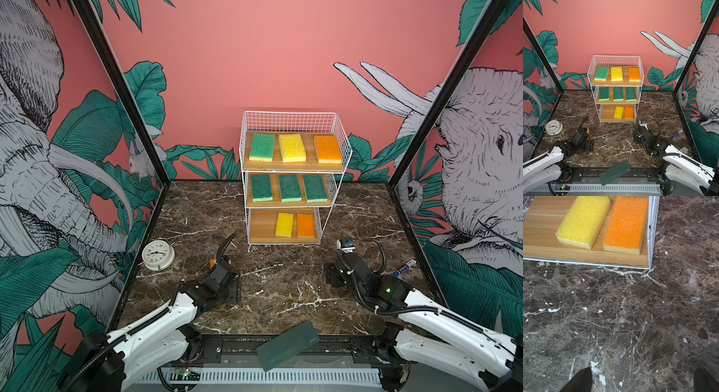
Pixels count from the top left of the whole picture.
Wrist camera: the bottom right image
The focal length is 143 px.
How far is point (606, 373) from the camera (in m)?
0.219
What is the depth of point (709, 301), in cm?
24.7
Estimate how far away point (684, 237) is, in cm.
29.5
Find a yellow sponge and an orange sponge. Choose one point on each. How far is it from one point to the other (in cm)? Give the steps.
Yellow sponge: at (582, 219), depth: about 28.1 cm
Orange sponge: at (625, 224), depth: about 27.1 cm
Difference across the image: about 8.7 cm
Depth difference = 28.1 - 27.1 = 1.0 cm
Total distance = sqrt(difference across the image^2 + depth difference^2) = sqrt(8.7^2 + 1.0^2) = 8.8 cm
